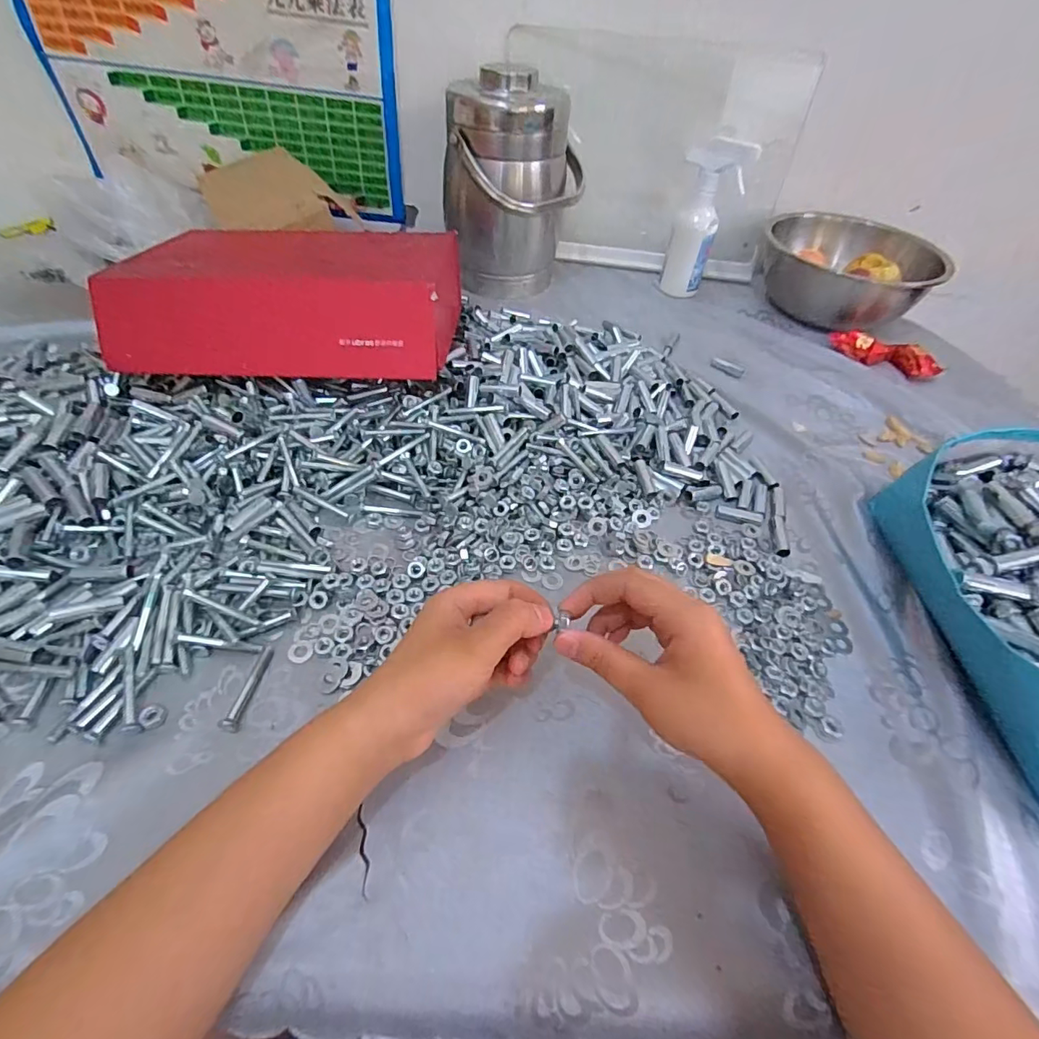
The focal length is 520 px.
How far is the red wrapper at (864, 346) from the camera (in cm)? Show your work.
Opposite edges: (830, 334), (887, 360)
Physical span ≈ 8.0 cm
Apparent span = √((887 − 830)² + (360 − 334)²) = 63 px
Distance from the camera = focal length × physical span ÷ apparent span = 520 × 8.0 ÷ 63 = 66.0 cm
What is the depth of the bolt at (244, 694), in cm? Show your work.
Opposite edges: (271, 647), (226, 730)
Physical span ≈ 6.1 cm
Apparent span = √((271 − 226)² + (730 − 647)²) = 94 px
Distance from the camera = focal length × physical span ÷ apparent span = 520 × 6.1 ÷ 94 = 33.7 cm
